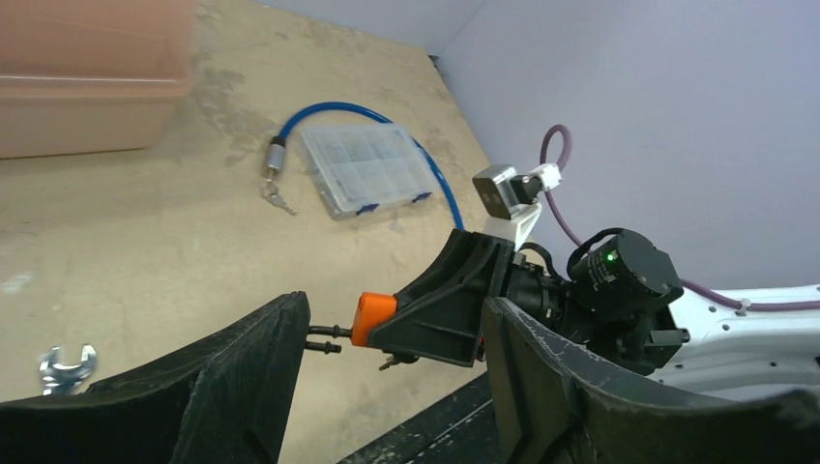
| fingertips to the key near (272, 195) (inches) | 16.6 |
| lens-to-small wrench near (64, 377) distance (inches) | 12.6 |
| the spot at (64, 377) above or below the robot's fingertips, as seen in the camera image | below |
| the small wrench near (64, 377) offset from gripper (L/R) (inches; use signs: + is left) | 10.5 |
